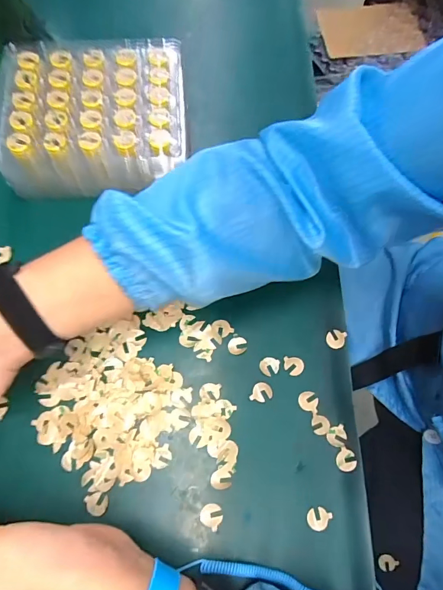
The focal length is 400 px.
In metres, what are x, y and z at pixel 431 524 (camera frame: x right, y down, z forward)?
(0.236, 0.260, 0.405)

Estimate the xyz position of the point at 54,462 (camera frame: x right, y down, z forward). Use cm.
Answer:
(-14.0, 14.4, 32.3)

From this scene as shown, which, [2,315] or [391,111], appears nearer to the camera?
[391,111]

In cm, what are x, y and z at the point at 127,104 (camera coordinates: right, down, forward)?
(-8.7, -17.5, 40.6)

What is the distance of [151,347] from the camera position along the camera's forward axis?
0.366m

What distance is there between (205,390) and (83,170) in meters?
0.236

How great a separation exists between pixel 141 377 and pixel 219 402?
0.073 meters

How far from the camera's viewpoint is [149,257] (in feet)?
0.914

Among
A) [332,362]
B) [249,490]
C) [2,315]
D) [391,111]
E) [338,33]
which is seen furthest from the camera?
[338,33]

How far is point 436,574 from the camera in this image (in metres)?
0.391

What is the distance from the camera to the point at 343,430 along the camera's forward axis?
33.3 cm

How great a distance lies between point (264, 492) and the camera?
31.4cm

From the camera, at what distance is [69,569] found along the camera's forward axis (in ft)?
0.705

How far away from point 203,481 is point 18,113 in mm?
372

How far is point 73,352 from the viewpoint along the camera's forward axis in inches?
14.23

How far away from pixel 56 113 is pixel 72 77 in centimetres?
4.9

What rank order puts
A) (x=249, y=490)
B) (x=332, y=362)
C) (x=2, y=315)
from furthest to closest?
(x=332, y=362)
(x=249, y=490)
(x=2, y=315)

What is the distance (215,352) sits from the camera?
0.364 meters

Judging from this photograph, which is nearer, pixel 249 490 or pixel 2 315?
pixel 2 315

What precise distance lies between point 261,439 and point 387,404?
0.234 meters

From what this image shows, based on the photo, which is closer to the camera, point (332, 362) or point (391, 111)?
point (391, 111)

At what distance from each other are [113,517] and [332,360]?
232 mm

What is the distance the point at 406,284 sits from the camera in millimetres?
507
